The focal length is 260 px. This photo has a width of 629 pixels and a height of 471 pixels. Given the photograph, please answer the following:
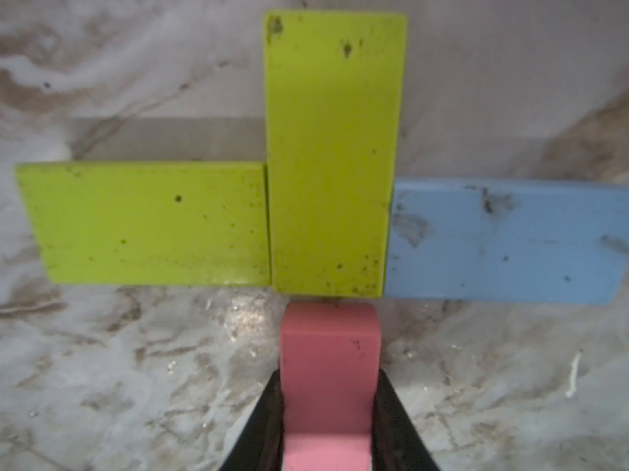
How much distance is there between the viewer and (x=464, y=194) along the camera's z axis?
60 millimetres

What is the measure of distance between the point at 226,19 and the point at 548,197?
0.286 feet

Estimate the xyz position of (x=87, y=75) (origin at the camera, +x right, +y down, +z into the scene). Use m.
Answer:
(-0.059, -0.039, 0.073)

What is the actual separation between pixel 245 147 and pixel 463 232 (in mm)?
61

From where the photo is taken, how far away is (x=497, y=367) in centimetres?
9.0

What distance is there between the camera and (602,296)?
0.212 ft

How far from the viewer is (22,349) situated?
0.103 metres

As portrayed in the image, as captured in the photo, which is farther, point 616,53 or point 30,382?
point 30,382

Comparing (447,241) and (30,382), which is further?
(30,382)

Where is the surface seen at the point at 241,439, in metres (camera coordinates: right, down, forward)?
(-0.018, 0.047, 0.066)

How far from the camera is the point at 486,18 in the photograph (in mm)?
61

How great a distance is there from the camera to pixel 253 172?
0.062 meters

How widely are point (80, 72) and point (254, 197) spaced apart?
0.057 meters

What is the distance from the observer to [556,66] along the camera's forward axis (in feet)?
0.206

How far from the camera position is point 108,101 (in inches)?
2.92

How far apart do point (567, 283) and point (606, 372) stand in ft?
0.185

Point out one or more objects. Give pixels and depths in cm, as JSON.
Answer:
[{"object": "light blue brick", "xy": [512, 240], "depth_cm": 6.2}, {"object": "held pink brick", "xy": [329, 359], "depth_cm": 7.4}, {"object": "side lime green brick", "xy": [149, 224], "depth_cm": 6.8}]
